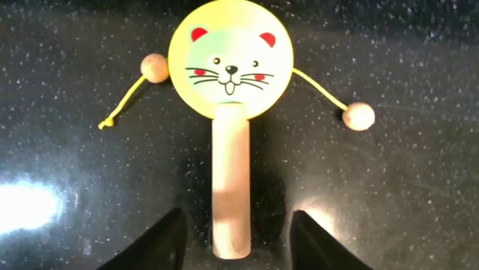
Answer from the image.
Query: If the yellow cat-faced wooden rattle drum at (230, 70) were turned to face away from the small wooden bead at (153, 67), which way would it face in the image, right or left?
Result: Right
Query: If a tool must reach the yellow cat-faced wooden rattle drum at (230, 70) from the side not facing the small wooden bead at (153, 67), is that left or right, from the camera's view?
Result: Right
